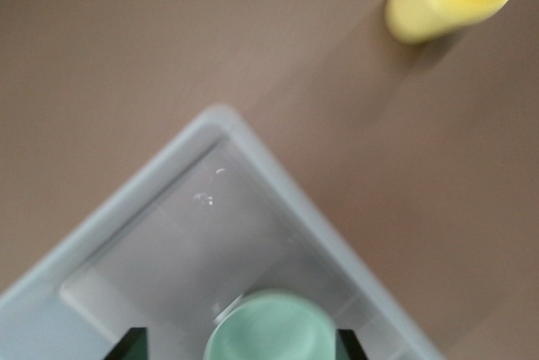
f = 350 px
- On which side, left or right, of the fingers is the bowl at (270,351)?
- Easy: right.
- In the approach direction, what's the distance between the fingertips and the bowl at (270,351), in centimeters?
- Around 18.8 centimeters to go.
